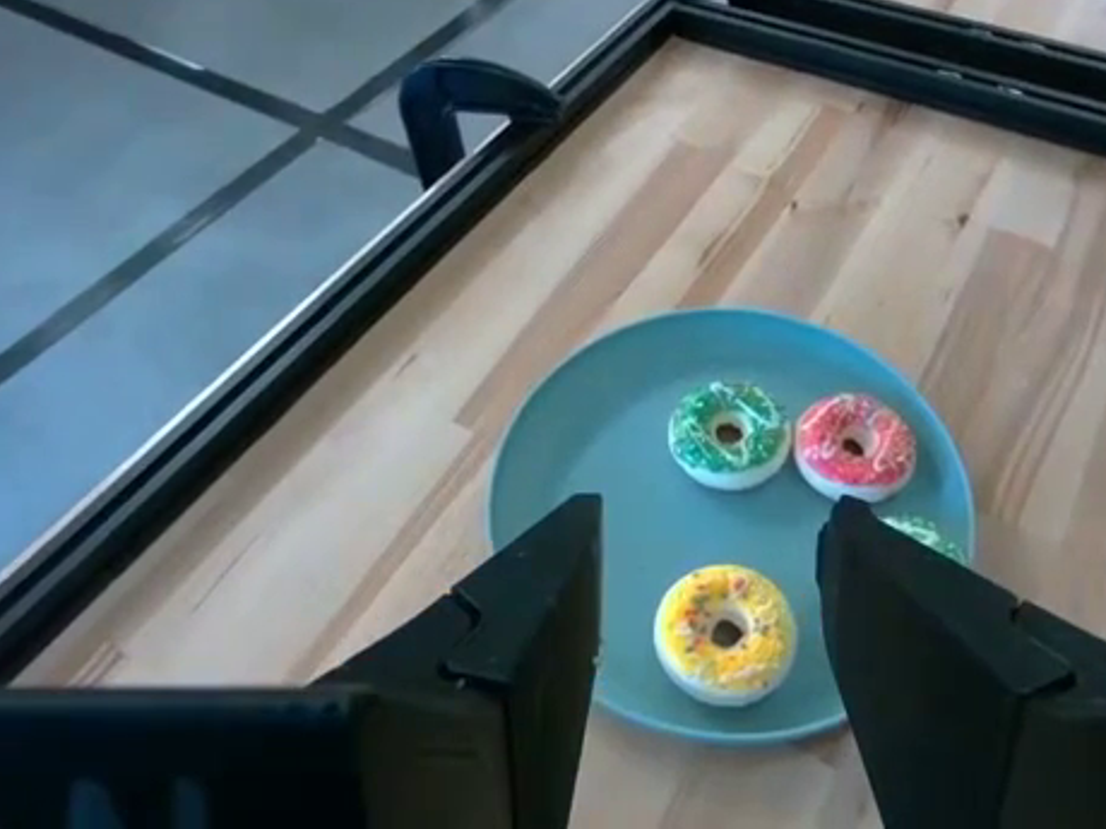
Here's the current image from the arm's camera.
[request] The tiny yellow-iced donut at [724, 625] or the black frame rail, which one's closer? Answer in a sentence.
[reply] In this photo, of the black frame rail and the tiny yellow-iced donut at [724, 625], the one closer to the camera is the tiny yellow-iced donut.
[request] Straight-line distance, the pink donut at [852, 431] to the tiny yellow-iced donut at [724, 625]? Answer in a sentence.
[reply] The pink donut at [852, 431] and the tiny yellow-iced donut at [724, 625] sit about 10.2 cm from each other.
[request] Check whether the tiny yellow-iced donut at [724, 625] measures more than 7 cm from side to side. True or false?
[reply] false
[request] What depth does the camera see the tiny green donut at [729, 460] at? Answer in a sentence.
[reply] The camera sees the tiny green donut at [729, 460] at a depth of 31.6 cm.
[request] How much is the width of the tiny green donut at [729, 460]? Answer in a sentence.
[reply] Edge to edge, the tiny green donut at [729, 460] spans 5.0 cm.
[request] The black frame rail at [1056, 92] to the tiny green donut at [729, 460], how far? Answer in a sentence.
[reply] The black frame rail at [1056, 92] and the tiny green donut at [729, 460] are 33.4 cm apart.
